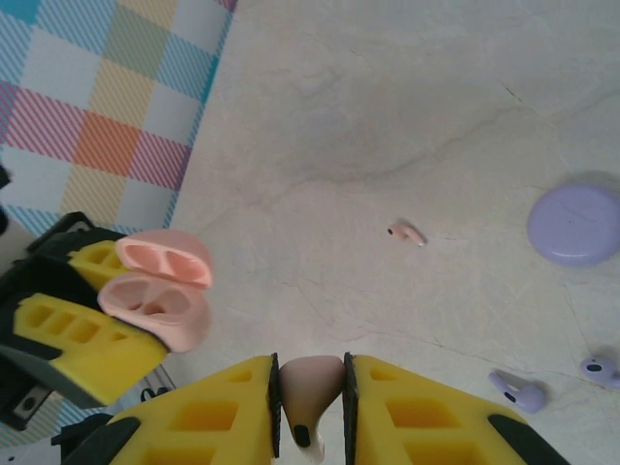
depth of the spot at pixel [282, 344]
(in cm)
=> 40.6 cm
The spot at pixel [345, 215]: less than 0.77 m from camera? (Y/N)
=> Y
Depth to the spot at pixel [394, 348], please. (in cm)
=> 30.7 cm
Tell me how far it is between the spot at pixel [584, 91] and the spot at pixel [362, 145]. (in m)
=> 0.180 m
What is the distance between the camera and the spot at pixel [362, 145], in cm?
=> 37.3 cm
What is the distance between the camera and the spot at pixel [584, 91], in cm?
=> 24.2 cm
